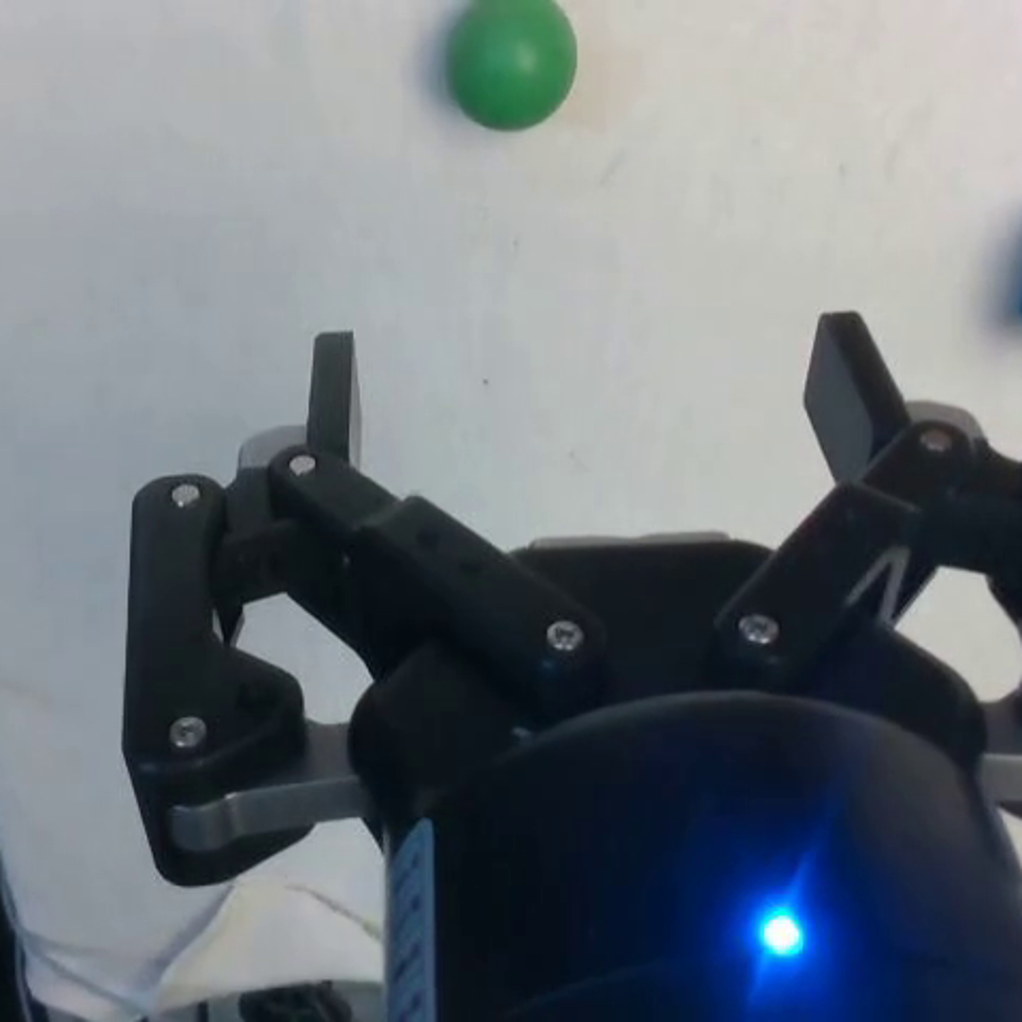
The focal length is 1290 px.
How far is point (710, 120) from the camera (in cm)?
46.1
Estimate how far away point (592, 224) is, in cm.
48.7
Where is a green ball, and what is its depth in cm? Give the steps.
Location: (509, 60)
Edges: (443, 66), (578, 66)
Span in the image = 578 − 443 = 135 px
Actual span ≈ 4.4 cm
Depth = focal length × actual span ÷ span in the image = 1290 × 4.4 ÷ 135 = 42.0 cm
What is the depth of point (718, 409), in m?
0.535
